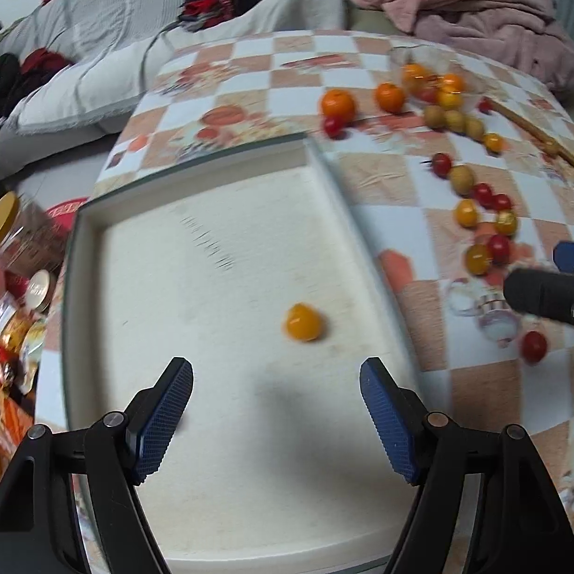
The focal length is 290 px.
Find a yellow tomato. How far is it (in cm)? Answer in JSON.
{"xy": [304, 324], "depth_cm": 16.1}
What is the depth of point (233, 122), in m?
0.271
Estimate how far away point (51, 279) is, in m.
0.379
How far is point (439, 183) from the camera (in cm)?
21.5
